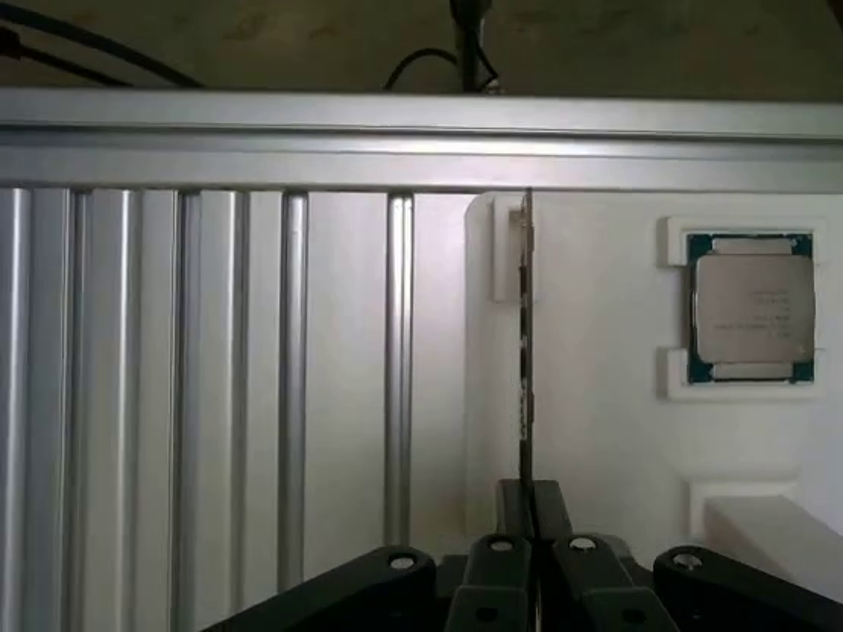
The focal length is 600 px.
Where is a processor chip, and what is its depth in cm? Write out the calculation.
Position in the image: (754, 304)
Edges: (751, 381), (753, 236)
Apparent span = √((753 − 751)² + (381 − 236)²) = 145 px
Actual span ≈ 4.9 cm
Depth = focal length × actual span / apparent span = 600 × 4.9 / 145 = 20.3 cm
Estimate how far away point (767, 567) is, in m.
0.164
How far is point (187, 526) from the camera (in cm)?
21.5
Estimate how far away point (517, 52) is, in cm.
106.3
